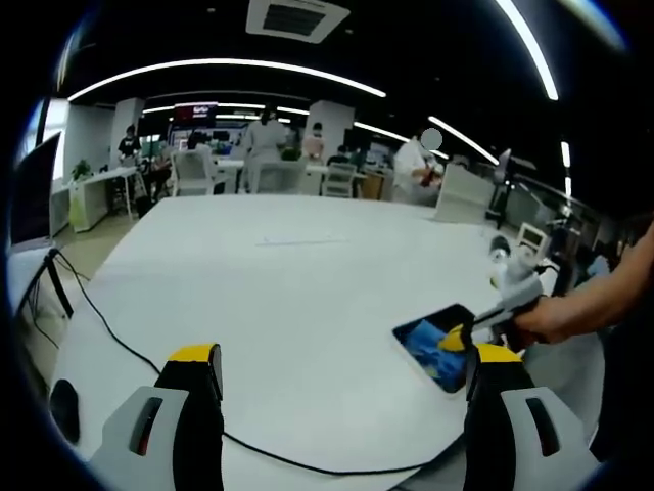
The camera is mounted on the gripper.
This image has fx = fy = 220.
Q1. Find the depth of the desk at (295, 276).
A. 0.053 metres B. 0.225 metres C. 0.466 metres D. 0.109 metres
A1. C.

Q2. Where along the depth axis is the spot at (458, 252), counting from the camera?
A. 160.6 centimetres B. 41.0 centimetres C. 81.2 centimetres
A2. C.

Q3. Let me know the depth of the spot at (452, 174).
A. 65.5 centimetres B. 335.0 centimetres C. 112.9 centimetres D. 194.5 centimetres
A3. C.

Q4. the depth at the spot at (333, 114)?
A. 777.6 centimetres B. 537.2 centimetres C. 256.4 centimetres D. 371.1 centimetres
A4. B.

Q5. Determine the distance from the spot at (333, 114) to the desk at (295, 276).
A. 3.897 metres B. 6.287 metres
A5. B.

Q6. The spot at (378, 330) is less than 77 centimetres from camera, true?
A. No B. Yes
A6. B.

